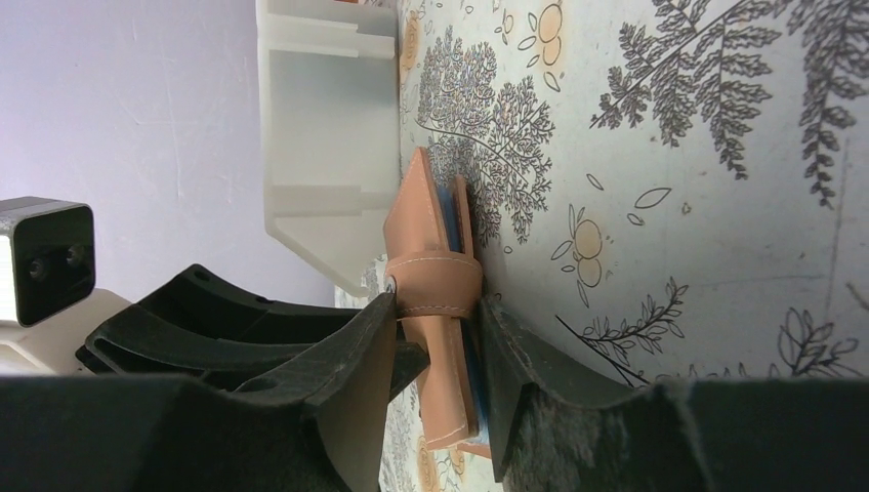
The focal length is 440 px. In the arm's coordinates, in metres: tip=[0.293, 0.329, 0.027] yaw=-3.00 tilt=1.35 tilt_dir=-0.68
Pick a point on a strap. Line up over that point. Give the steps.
Strap: at (439, 276)
Spot straight below the gripper: (436, 305)
Offset right in the picture ~ 0.006 m
Offset up in the picture ~ 0.011 m
Picture right, in the arm's axes = (cos(yaw), sin(yaw)) = (cos(-3.00), sin(-3.00)) = (-0.990, -0.141)
Picture up, in the arm's axes = (-sin(yaw), cos(yaw)) = (0.141, -0.990)
Move = offset right * picture right + offset up * picture up = 0.006 * (-0.990, -0.141) + 0.011 * (0.141, -0.990) = (-0.004, -0.012) m
Target = tip + move = (0.293, 0.329) + (-0.004, -0.012) = (0.289, 0.317) m
Distance to move = sqrt((-0.004)**2 + (-0.012)**2) = 0.013 m
Already lined up (within 0.02 m)? 0.013 < 0.02, so yes
